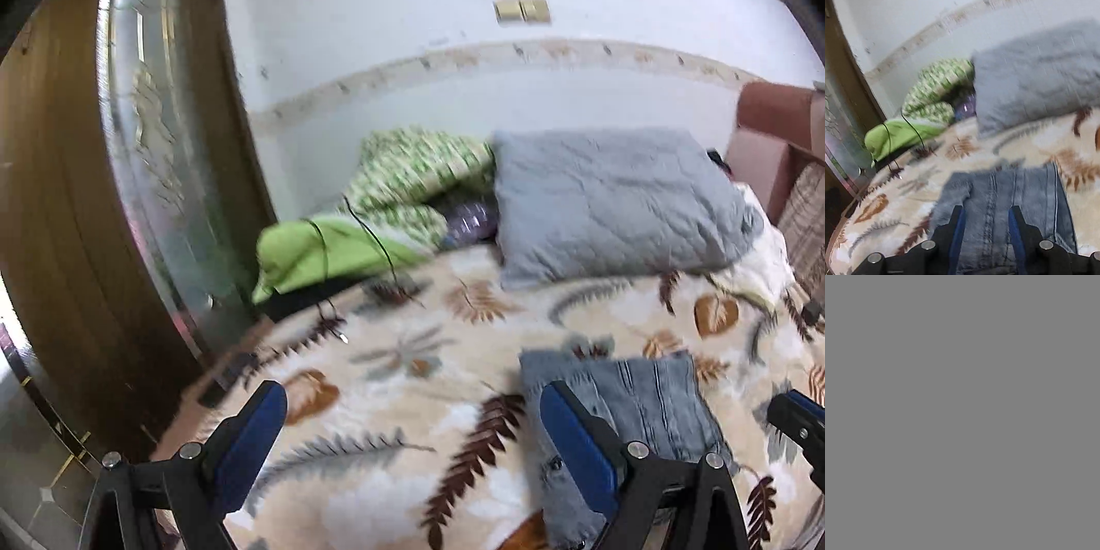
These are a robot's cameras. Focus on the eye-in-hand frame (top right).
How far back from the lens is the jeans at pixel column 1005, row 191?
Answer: roughly 27.4 centimeters
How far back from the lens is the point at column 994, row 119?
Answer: roughly 59.6 centimeters
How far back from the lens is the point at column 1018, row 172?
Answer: roughly 28.9 centimeters
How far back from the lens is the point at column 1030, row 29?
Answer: roughly 78.6 centimeters
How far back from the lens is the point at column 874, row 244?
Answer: roughly 36.6 centimeters
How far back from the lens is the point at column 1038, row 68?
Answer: roughly 52.6 centimeters
